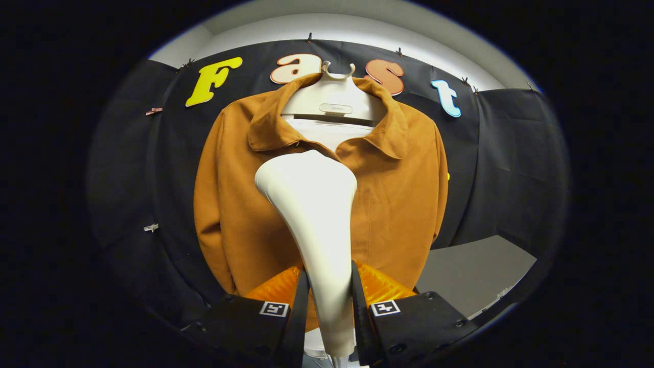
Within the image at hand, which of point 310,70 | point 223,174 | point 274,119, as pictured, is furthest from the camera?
point 310,70

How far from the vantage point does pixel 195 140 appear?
51.4cm

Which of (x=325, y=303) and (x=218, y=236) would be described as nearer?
(x=325, y=303)

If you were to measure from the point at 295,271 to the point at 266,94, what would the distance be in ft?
0.94

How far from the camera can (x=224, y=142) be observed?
209 millimetres

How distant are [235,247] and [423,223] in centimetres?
30.3

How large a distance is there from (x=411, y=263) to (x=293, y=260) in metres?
0.20

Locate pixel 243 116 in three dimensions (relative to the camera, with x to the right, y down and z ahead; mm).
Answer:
(-138, -137, 216)

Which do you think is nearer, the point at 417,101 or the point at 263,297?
the point at 263,297

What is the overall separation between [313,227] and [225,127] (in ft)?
0.77

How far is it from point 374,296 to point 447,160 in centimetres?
90.6

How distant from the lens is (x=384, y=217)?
0.775ft

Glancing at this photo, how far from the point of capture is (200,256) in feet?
2.05

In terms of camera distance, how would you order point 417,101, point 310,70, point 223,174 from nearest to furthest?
point 223,174 < point 310,70 < point 417,101

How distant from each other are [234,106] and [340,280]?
1.027 ft

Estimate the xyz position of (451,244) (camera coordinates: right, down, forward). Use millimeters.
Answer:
(847, 427, 890)

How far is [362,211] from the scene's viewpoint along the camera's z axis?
232 millimetres

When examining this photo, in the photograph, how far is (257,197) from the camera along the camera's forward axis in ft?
0.71

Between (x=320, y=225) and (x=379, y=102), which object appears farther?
(x=379, y=102)

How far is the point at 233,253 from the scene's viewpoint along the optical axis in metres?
0.21

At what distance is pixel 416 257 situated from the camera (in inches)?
9.72

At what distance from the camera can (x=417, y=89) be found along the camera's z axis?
601 mm

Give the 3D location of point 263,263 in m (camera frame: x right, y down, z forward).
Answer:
(-0.100, 0.125, 0.216)
